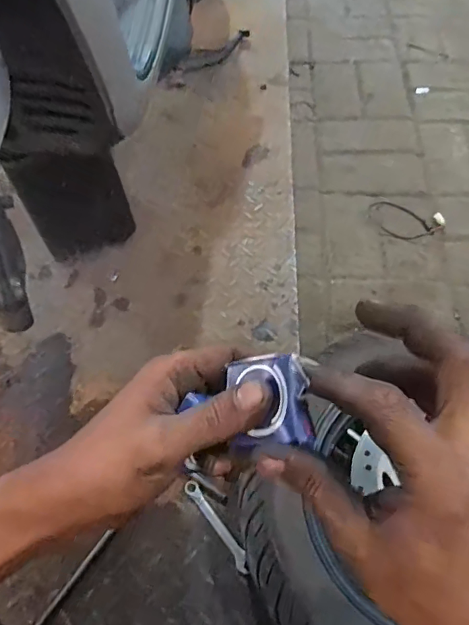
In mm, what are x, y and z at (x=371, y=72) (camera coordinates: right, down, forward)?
(313, -547, 1097)

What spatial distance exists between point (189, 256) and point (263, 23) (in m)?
0.775

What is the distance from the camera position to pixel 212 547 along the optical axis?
23.44 inches

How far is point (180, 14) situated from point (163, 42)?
219 mm

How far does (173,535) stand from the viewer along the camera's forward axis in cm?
60.7

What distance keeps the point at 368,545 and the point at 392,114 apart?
1.016m

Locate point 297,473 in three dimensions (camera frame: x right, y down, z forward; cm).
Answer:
(2.9, 7.4, 21.3)

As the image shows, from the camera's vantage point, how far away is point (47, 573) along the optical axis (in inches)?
23.41

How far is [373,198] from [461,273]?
22.9 centimetres

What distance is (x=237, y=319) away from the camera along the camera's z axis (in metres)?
0.791

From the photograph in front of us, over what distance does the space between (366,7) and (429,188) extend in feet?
2.178

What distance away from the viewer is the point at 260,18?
1275 mm

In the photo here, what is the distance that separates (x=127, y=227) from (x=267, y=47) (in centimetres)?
64.9

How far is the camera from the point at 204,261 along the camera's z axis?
2.762 feet

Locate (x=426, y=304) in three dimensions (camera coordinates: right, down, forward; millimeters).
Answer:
(320, -12, 775)

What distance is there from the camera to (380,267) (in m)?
0.830

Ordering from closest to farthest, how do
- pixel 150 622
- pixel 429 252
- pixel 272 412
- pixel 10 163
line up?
pixel 272 412
pixel 150 622
pixel 10 163
pixel 429 252

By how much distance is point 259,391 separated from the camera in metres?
0.221

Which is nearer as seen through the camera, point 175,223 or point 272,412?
point 272,412

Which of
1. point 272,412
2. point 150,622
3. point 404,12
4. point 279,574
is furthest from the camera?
point 404,12

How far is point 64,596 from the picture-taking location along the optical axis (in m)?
0.576

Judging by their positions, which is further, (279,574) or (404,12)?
(404,12)

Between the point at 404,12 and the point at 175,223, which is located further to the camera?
the point at 404,12
